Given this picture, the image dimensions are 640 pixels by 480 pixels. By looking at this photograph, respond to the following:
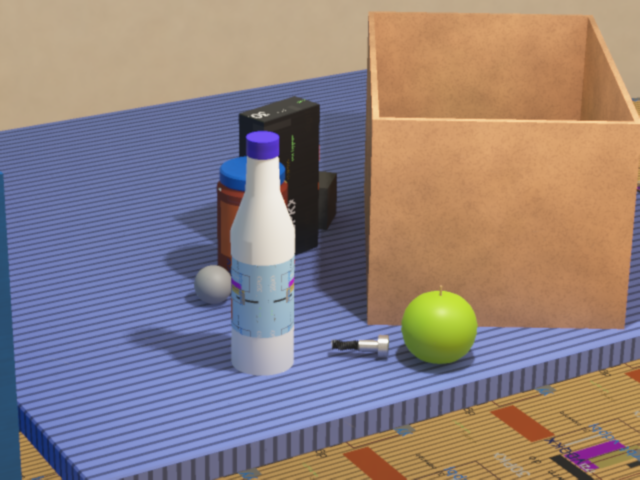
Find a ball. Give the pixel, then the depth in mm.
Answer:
(213, 284), 1829 mm

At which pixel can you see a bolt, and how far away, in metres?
(365, 345), 1.737 metres

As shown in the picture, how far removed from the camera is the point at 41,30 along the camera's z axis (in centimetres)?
405.9

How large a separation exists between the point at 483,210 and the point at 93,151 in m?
0.68

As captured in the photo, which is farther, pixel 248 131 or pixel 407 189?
pixel 248 131

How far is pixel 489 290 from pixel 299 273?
0.766 feet

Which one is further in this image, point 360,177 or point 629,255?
point 360,177

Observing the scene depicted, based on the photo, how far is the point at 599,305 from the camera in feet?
5.91

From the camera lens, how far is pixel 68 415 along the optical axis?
1630 mm

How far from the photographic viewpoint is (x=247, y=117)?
188.7cm

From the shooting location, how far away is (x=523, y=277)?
1789mm

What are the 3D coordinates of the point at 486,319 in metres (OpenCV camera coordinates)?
(0.168, 0.080, 1.808)

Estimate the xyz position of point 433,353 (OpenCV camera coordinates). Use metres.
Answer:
(0.108, 0.108, 1.705)

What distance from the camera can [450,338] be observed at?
1.70 meters

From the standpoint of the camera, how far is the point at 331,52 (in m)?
4.29

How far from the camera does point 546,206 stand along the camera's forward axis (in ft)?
5.77

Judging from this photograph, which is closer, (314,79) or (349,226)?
(349,226)

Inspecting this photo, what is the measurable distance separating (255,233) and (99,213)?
0.47 meters

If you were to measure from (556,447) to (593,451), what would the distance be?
0.06 m
